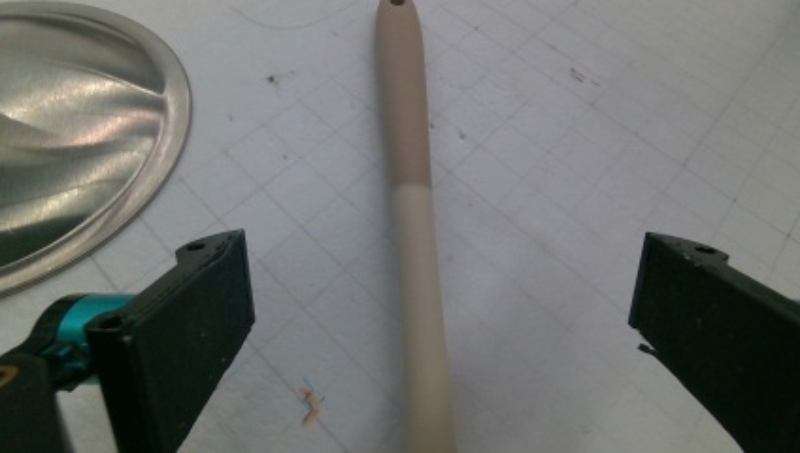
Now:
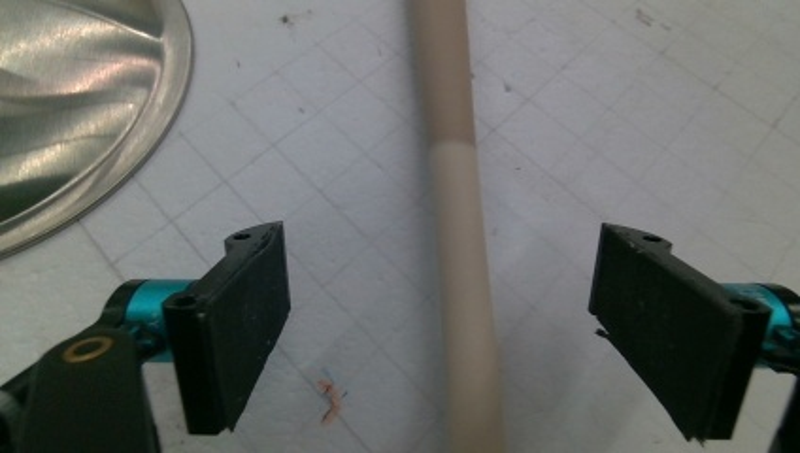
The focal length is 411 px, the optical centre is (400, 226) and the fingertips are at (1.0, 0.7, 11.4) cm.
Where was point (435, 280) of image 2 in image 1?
[399, 300]
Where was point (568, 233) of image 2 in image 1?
[513, 258]
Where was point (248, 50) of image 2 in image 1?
[239, 105]
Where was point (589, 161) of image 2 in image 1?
[530, 197]
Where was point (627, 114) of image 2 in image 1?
[563, 156]
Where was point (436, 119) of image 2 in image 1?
[399, 162]
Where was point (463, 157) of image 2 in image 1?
[420, 194]
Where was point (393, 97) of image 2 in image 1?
[364, 144]
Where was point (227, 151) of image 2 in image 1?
[220, 193]
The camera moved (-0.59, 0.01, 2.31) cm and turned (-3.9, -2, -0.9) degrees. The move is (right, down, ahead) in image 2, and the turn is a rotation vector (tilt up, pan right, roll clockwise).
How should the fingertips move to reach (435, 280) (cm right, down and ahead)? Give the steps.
Match in image 1: (399, 300)
Lens distortion: small
Without the rotation = (399, 300) rotated by (3.9, 2, 0.9) degrees = (412, 272)
Shift in x = 412 − 435 = -23 px
Pixels from centre = 412 − 400 = 12 px
Depth = (focal length × move right − pixels from centre × move ahead) / shift = (411 × (-0.59) − 12 × 2.31) / (-23) = (-242.49 − 27.72) / (-23) = -270.21 / (-23) = 11.7 cm
Right of the camera = (x − centre x) × depth / focal length = (435 − 400) × 11.7 / 411 = 1.0 cm
Down from the camera = (y − centre y) × depth / focal length = (280 − 226) × 11.7 / 411 = 1.5 cm
From the fingertips = (right, down, depth) − fingertips = (1.0, 1.5, 11.7) − (1.0, 0.7, 11.4) = (0.0, 0.8, 0.3) cm
Between the fingers? yes
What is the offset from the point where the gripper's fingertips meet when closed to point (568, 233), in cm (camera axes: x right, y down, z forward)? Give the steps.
Match in image 1: (513, 258)
Lens distortion: small
Without the rotation = (513, 258) rotated by (3.9, 2, 0.9) degrees = (528, 232)
Shift in x = 528 − 568 = -40 px
Pixels from centre = 528 − 400 = 128 px
Depth = (focal length × move right − pixels from centre × move ahead) / shift = (411 × (-0.59) − 128 × 2.31) / (-40) = (-242.49 − 295.68) / (-40) = -538.17 / (-40) = 13.5 cm
Right of the camera = (x − centre x) × depth / focal length = (568 − 400) × 13.5 / 411 = 5.5 cm
Down from the camera = (y − centre y) × depth / focal length = (233 − 226) × 13.5 / 411 = 0.2 cm
From the fingertips = (right, down, depth) − fingertips = (5.5, 0.2, 13.5) − (1.0, 0.7, 11.4) = (4.5, -0.5, 2.1) cm
Between the fingers? no
